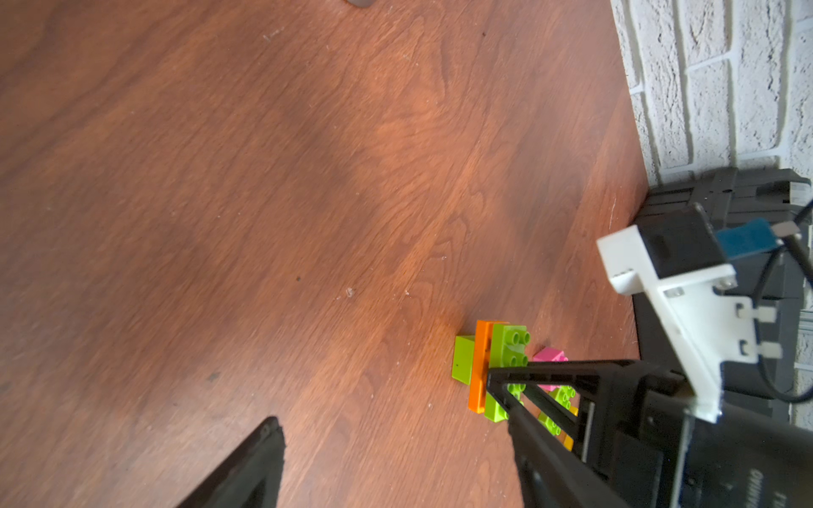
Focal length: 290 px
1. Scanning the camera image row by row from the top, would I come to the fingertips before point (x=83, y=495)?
Yep.
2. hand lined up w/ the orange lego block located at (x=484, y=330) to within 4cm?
Nope.
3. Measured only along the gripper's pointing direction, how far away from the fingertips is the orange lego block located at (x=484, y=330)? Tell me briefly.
Around 10.9cm to go.
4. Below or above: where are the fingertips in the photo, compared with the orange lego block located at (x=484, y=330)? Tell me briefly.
The fingertips appear below the orange lego block located at (x=484, y=330) in the photo.
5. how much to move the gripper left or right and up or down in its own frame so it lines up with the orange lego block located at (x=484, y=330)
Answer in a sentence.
You'd move 6.4cm to the right and 5.3cm down.
